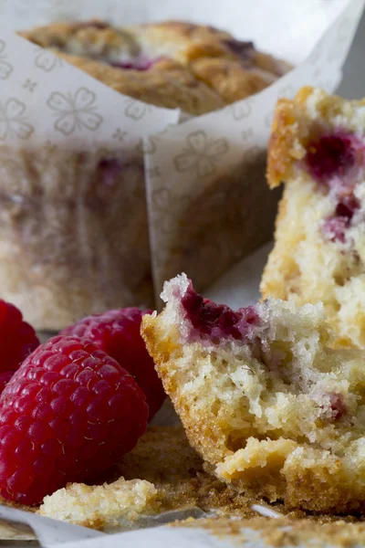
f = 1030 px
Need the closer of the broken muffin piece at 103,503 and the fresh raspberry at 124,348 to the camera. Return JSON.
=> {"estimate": "broken muffin piece"}
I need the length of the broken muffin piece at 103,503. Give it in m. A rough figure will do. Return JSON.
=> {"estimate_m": 0.02}
